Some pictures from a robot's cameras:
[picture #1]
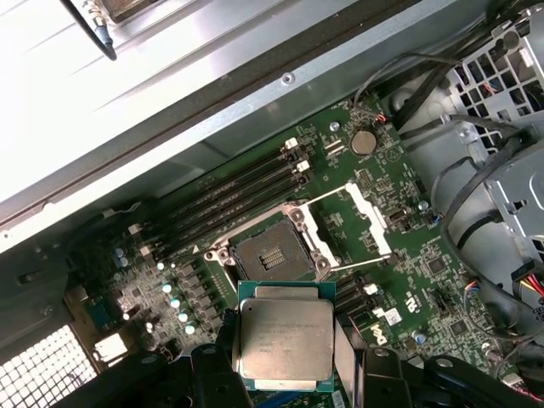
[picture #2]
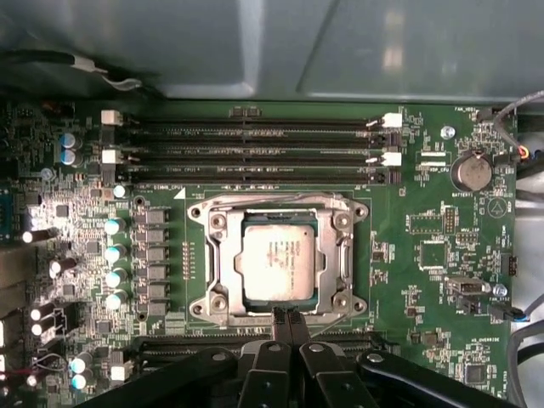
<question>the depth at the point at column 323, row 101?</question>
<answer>about 19.6 centimetres</answer>
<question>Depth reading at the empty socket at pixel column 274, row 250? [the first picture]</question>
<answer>about 29.2 centimetres</answer>
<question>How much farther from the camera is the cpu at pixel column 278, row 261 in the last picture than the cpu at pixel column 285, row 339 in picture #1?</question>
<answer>4.0 centimetres</answer>
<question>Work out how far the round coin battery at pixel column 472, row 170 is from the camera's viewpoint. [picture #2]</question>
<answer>about 19.5 centimetres</answer>
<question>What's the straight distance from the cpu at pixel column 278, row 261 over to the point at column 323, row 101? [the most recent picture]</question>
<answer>about 9.6 centimetres</answer>
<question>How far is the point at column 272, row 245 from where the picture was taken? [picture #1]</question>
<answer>about 29.2 centimetres</answer>
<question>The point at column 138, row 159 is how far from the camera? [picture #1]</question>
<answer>about 14.1 centimetres</answer>
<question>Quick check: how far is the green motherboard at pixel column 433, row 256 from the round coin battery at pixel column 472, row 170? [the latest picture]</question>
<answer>about 5.5 centimetres</answer>
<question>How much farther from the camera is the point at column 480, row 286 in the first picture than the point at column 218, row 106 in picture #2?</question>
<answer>10.8 centimetres</answer>
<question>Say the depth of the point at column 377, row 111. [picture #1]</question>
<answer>about 28.4 centimetres</answer>
